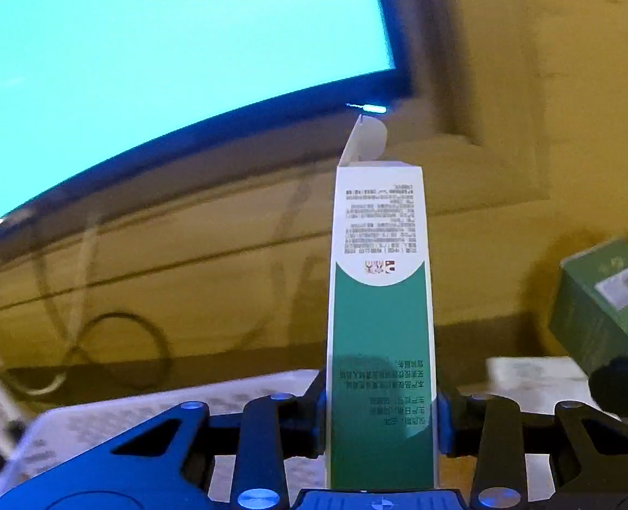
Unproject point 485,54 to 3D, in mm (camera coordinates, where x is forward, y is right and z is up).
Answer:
(288, 136, 171)

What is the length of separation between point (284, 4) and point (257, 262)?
9.72 inches

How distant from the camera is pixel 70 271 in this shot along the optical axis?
0.478 metres

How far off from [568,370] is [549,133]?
22.3cm

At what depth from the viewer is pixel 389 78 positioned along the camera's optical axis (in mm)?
275

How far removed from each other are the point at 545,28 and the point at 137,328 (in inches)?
21.79

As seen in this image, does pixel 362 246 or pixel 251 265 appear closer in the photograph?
pixel 362 246

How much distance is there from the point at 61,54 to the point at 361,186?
35.7 cm

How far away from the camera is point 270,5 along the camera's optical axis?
0.266 m

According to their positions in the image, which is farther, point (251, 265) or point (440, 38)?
point (251, 265)

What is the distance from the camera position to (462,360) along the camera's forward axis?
1.362ft

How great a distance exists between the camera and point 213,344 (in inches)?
18.44

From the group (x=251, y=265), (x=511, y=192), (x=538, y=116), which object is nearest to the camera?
(x=538, y=116)

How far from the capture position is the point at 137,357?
0.507 metres

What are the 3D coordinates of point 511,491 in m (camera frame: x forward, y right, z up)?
(0.054, 0.032, -0.040)

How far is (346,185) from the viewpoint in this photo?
159 mm

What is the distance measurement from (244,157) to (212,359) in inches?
9.72

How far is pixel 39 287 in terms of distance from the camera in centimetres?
50.7

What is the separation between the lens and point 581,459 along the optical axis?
0.057 metres

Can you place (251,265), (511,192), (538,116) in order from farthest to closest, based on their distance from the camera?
(251,265), (511,192), (538,116)

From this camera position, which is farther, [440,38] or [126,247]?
[126,247]

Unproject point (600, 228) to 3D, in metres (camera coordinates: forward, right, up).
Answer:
(0.322, 0.274, 0.030)
